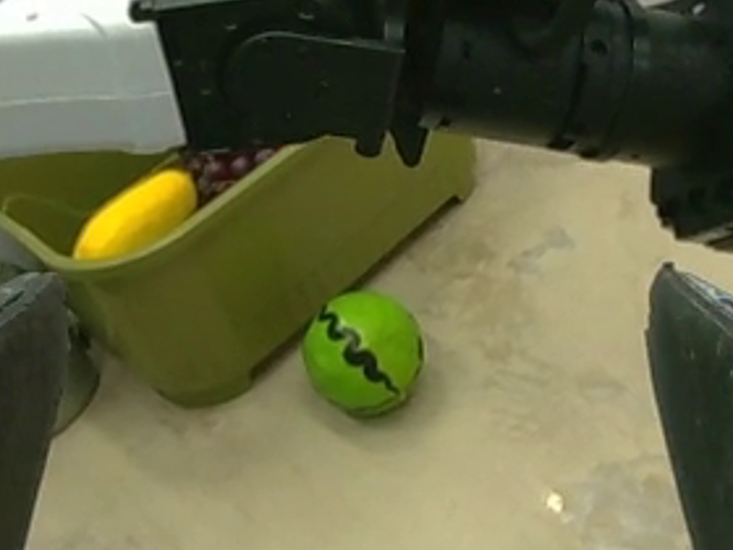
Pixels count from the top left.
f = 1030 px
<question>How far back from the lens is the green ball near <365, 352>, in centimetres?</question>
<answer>68.2 centimetres</answer>
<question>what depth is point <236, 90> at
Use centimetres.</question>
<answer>32.9 centimetres</answer>
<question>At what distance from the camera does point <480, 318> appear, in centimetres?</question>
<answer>76.9 centimetres</answer>
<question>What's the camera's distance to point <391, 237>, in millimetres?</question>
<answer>821 millimetres</answer>
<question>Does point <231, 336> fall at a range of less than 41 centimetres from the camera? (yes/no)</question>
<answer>No</answer>
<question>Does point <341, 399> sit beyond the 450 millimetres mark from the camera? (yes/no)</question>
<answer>Yes</answer>
